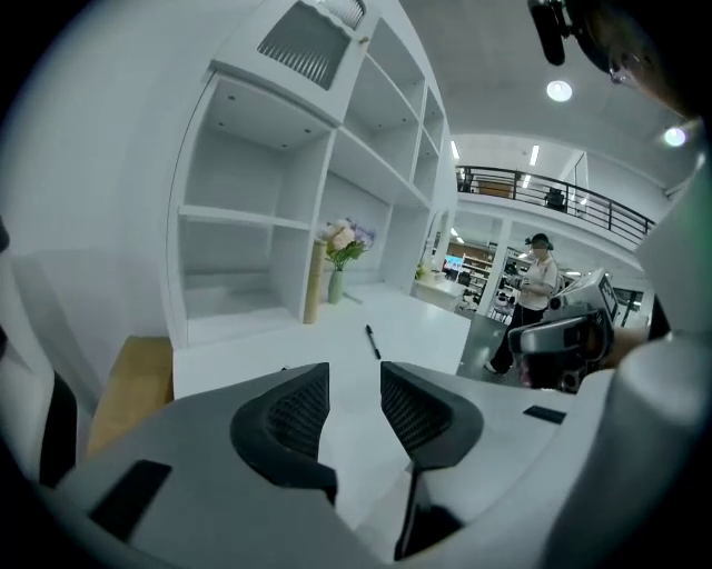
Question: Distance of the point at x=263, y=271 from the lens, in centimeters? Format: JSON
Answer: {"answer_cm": 55.4}

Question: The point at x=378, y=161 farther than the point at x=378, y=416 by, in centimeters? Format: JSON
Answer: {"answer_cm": 25.0}

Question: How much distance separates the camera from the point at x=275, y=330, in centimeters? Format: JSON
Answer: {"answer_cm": 38.4}

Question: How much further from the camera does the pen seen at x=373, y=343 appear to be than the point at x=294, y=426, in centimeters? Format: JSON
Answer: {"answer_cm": 35.7}

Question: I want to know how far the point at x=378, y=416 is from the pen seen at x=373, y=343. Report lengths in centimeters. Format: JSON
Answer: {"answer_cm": 20.2}

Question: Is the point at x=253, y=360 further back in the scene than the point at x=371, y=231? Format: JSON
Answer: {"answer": false}

